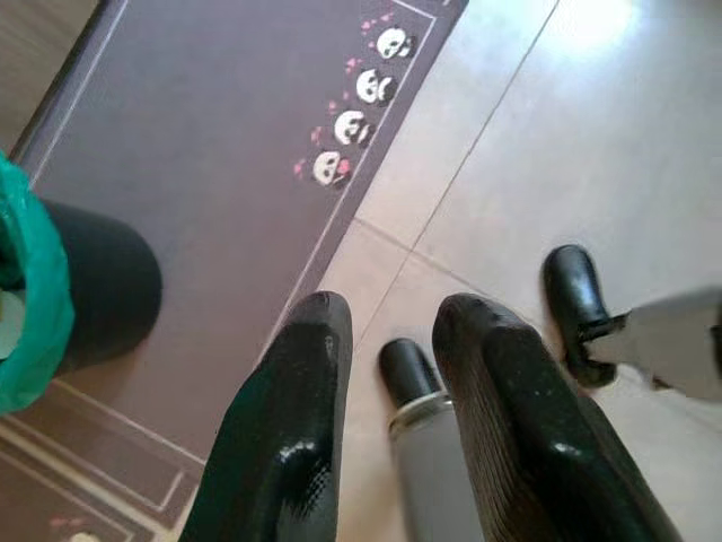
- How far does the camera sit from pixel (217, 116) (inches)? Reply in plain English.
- Pixel (217, 116) has a depth from the camera of 26.1 inches.
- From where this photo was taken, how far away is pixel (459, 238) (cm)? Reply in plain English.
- Along the camera's viewing axis, pixel (459, 238) is 64.9 centimeters out.
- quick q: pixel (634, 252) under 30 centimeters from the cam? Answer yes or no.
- No
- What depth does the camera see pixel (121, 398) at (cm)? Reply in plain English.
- From the lens, pixel (121, 398) is about 66.5 centimeters away.
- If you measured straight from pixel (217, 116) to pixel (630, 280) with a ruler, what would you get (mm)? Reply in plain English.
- Measured in 3D, the distance from pixel (217, 116) to pixel (630, 280) is 629 millimeters.
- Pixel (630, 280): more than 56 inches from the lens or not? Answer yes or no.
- No
